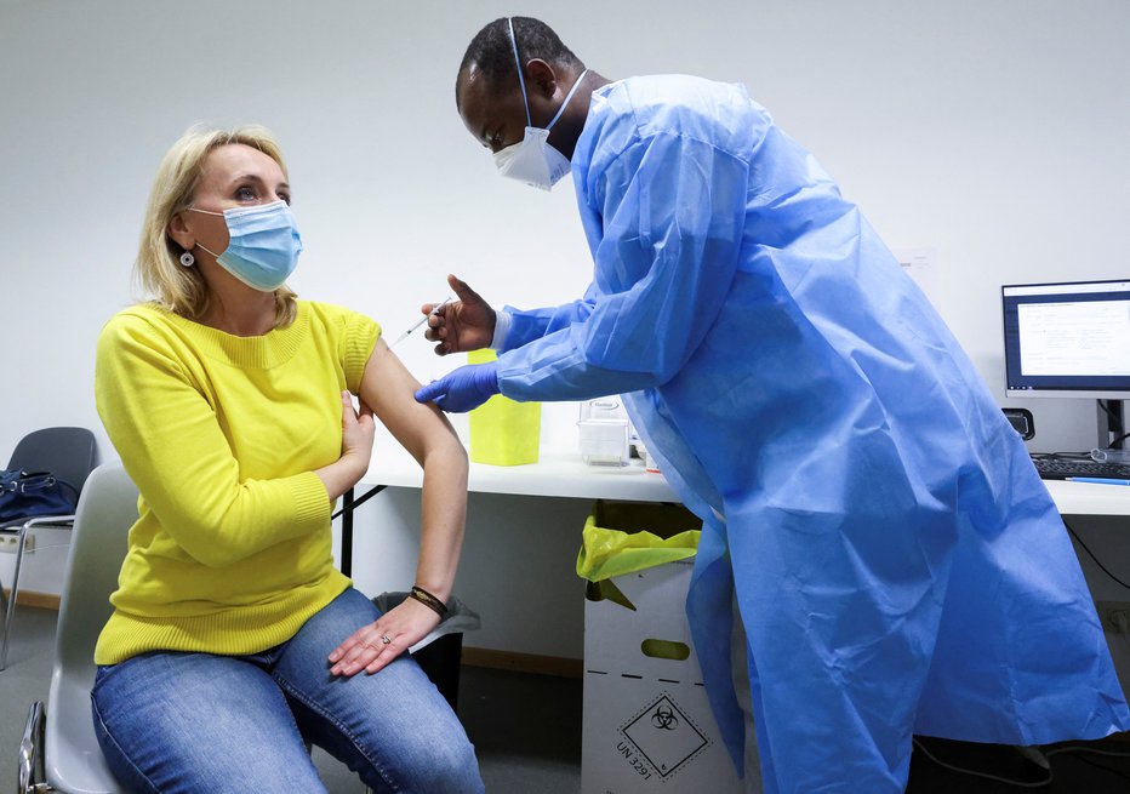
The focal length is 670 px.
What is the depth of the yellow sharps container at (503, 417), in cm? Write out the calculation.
Edges: (493, 349), (494, 466)
Real size ≈ 32.3 cm
Size in the image = √((494 - 493)² + (466 - 349)²) = 117 px
Depth = focal length · real size / size in the image = 670 · 32.3 / 117 = 185.0 cm
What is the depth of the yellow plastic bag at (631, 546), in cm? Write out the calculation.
Edges: (581, 543), (694, 558)
Real size ≈ 24.1 cm
Size in the image = √((694 - 581)² + (558 - 543)²) = 114 px
Depth = focal length · real size / size in the image = 670 · 24.1 / 114 = 141.6 cm
